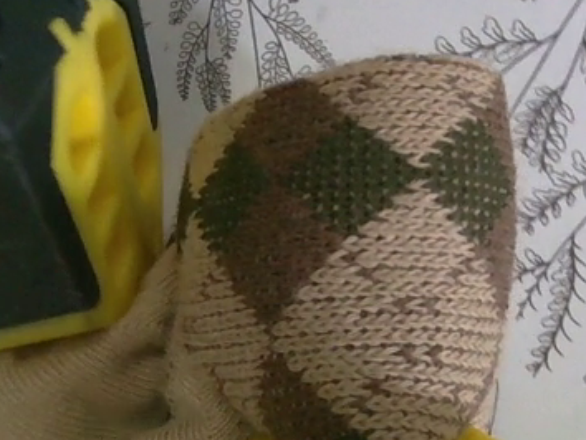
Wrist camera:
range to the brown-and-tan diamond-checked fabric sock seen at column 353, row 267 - 71 mm.
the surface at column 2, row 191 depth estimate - 75 mm.
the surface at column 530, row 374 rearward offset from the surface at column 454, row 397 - 44 mm.
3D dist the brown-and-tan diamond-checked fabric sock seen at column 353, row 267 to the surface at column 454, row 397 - 18 mm.
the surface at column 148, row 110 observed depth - 116 mm.
